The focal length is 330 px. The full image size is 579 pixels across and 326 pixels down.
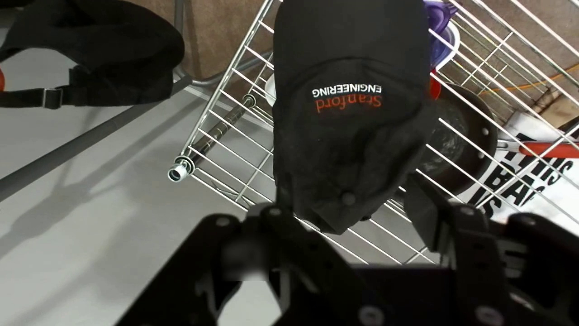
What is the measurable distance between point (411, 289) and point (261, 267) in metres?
0.053

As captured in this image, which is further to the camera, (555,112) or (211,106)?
(555,112)

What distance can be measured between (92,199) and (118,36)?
514mm

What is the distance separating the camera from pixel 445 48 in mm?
483

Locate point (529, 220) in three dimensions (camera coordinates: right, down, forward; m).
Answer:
(0.083, 0.020, 0.116)

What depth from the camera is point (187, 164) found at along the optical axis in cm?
42.2

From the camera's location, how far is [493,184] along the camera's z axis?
0.672 meters

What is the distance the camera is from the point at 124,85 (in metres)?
0.380

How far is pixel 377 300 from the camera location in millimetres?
73

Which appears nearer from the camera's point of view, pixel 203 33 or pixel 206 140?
pixel 206 140

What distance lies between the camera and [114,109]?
1032 millimetres

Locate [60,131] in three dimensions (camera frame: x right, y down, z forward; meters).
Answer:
(-0.598, -0.082, 0.860)

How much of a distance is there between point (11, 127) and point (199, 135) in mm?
482

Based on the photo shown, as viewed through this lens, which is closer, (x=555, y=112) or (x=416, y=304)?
(x=416, y=304)

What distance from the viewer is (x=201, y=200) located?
87.4cm

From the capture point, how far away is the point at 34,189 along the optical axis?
27.12 inches

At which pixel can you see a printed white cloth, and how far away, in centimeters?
(543, 181), 63.4 centimeters

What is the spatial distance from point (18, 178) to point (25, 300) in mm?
194
